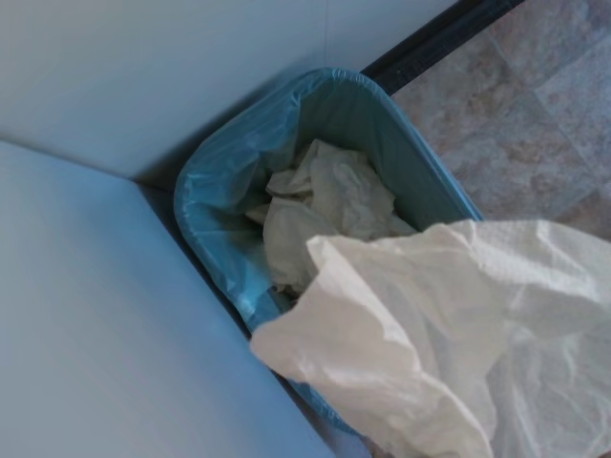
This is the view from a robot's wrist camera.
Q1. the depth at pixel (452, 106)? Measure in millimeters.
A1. ~980 millimeters.

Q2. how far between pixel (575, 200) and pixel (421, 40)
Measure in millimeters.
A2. ~378 millimeters.

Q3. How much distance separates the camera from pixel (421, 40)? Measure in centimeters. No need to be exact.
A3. ~96 centimeters.

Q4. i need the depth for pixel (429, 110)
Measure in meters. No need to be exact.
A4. ~0.98 meters.

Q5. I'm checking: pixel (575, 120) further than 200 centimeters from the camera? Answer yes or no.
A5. No.

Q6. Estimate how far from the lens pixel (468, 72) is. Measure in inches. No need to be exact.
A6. ~39 inches.

